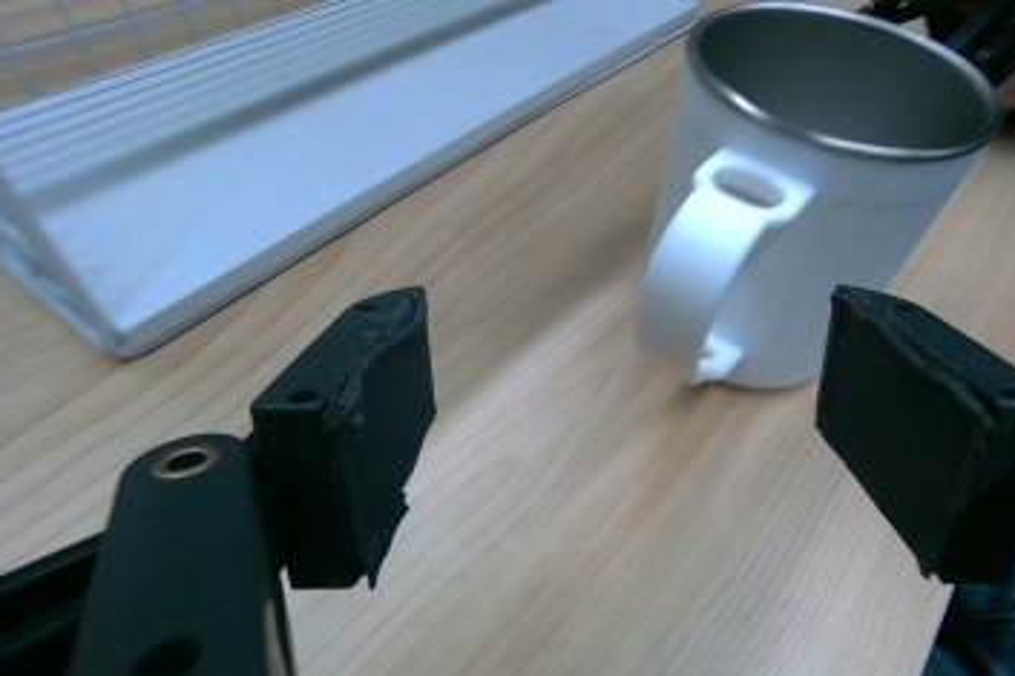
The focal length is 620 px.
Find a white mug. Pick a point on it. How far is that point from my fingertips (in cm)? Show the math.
Where the fingertips would meet: at (643, 381), depth ~ 11.2 cm
White mug: at (835, 208), depth ~ 16.1 cm
Forward = object depth - fingertip depth = 16.1 - 11.2 = 4.9 cm
Right of the fingertips ~ 5.4 cm
Down from the fingertips ~ -4.2 cm
Total distance = sqrt(forward**2 + right**2 + down**2) = sqrt(4.9**2 + 5.4**2 + (-4.2)**2) = 8.4 cm
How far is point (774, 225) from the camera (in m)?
0.15
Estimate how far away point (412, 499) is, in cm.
18.5
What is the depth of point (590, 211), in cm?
28.2
